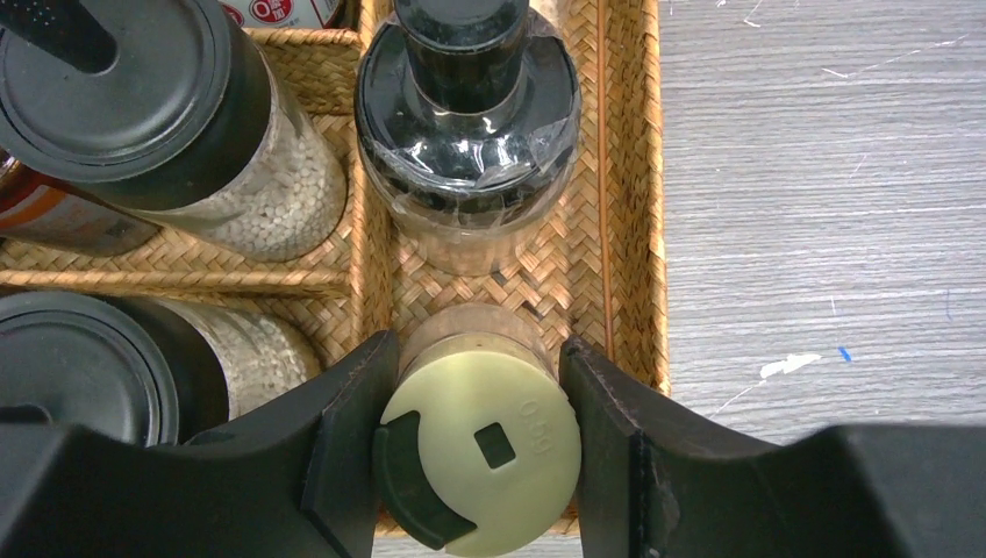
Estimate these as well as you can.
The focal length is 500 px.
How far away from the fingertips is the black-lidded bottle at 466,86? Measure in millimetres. 76
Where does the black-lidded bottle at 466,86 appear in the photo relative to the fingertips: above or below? above
